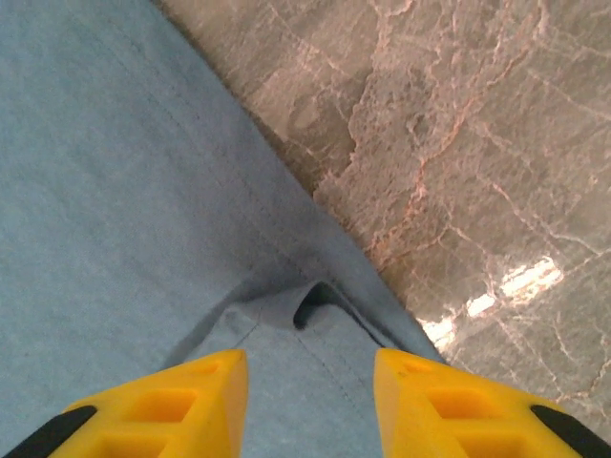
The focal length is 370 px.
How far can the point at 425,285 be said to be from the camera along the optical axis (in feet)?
0.352

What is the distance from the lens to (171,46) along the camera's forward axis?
0.328ft

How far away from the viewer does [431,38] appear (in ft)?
0.295

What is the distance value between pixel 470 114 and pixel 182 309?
103mm

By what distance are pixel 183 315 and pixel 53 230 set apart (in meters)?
0.051

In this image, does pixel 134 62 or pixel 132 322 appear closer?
pixel 134 62

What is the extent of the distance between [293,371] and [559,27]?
4.62 inches

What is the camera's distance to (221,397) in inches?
2.77

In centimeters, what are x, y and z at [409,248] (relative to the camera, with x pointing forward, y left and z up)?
(10.5, -2.8, -0.6)

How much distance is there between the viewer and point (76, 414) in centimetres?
6.2

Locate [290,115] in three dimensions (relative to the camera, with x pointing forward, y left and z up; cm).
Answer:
(10.0, 0.5, 3.0)

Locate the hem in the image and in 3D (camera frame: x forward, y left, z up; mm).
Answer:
(305,311), at (111, 1, -25)

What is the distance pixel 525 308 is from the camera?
10.5 cm

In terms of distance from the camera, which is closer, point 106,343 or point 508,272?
point 508,272

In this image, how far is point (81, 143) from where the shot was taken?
0.112m

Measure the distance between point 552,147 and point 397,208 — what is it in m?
0.041

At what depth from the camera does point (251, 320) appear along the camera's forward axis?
113 mm
